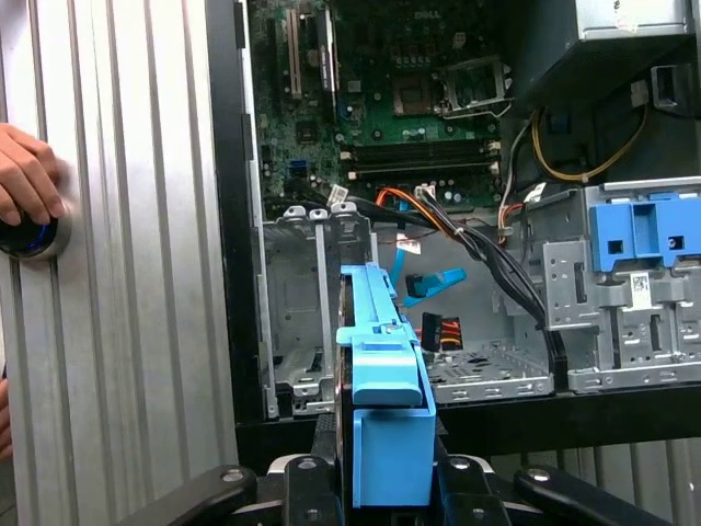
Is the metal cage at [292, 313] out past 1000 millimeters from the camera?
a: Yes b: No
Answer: b
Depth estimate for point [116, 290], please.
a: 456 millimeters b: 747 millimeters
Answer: a
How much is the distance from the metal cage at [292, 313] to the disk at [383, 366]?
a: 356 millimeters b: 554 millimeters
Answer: a
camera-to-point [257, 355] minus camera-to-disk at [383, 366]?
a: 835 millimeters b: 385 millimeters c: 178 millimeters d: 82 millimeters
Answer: c
